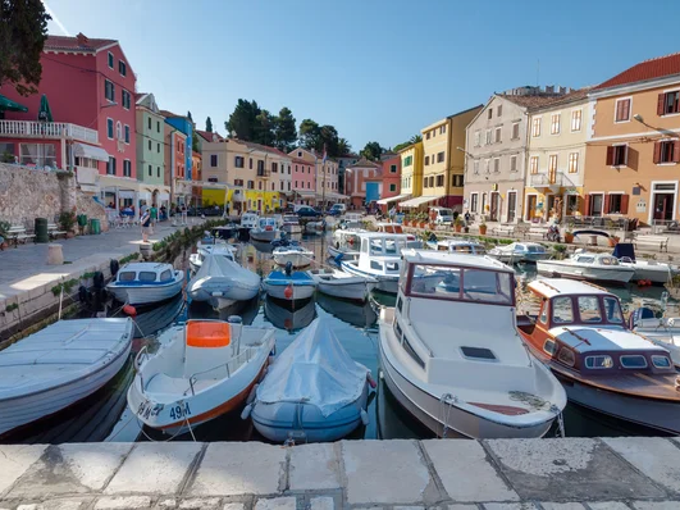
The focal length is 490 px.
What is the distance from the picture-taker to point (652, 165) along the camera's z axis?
3085 centimetres

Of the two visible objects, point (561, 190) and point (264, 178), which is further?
point (264, 178)

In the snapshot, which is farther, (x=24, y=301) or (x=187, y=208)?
(x=187, y=208)

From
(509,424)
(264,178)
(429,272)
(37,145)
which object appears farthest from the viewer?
(264,178)

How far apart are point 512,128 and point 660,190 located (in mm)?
14396

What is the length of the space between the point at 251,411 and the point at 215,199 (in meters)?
57.3

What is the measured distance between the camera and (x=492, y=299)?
891 centimetres

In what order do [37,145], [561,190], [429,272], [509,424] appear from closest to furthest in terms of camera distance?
[509,424] → [429,272] → [37,145] → [561,190]

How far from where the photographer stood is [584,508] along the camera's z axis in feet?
11.0

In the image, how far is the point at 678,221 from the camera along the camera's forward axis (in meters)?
29.3

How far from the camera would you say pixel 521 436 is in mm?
6364

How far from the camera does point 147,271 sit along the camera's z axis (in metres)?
17.1

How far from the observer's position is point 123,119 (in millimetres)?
40397

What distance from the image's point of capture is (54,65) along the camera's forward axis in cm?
3493

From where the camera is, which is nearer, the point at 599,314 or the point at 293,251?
the point at 599,314

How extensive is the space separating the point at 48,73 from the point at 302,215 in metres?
32.9

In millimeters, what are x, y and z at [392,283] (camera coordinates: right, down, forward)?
(2134, 1172, 20076)

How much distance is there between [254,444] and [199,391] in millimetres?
4294

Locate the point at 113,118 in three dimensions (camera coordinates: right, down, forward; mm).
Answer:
(-17506, -10532, 38147)

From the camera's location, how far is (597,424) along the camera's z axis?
8.73 metres

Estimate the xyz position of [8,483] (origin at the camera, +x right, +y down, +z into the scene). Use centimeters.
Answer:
(-235, 162, 350)

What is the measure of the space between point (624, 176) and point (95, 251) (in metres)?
31.8

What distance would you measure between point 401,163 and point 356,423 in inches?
2732
